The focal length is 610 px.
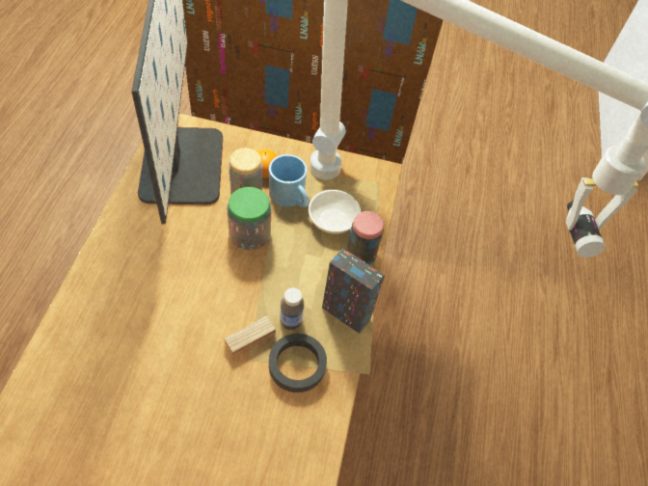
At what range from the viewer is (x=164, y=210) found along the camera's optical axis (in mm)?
1100

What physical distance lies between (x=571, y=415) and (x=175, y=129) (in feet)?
4.528

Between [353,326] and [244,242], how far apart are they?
0.274m

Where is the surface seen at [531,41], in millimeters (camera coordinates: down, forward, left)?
(-313, 949, -323)

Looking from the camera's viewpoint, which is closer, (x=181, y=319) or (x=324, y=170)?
(x=181, y=319)

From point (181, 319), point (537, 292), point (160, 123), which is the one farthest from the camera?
point (537, 292)

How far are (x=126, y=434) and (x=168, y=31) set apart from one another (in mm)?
711

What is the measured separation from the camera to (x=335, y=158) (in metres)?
1.352

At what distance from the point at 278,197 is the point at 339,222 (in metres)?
0.141

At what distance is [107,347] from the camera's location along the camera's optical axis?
1111mm

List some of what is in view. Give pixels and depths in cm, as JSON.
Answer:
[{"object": "bowl", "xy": [334, 211], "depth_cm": 132.2}, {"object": "mug", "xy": [287, 173], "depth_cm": 134.6}, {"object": "block", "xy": [250, 337], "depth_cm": 111.8}]

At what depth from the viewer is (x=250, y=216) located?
1.169 metres

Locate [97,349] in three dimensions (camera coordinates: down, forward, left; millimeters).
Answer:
(191, 1107, 404)

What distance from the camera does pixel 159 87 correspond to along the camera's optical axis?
103.7 centimetres

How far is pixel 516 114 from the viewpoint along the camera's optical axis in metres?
2.515

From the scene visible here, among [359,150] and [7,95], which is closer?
[359,150]

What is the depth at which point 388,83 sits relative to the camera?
1.488 meters

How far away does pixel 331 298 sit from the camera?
114.0cm
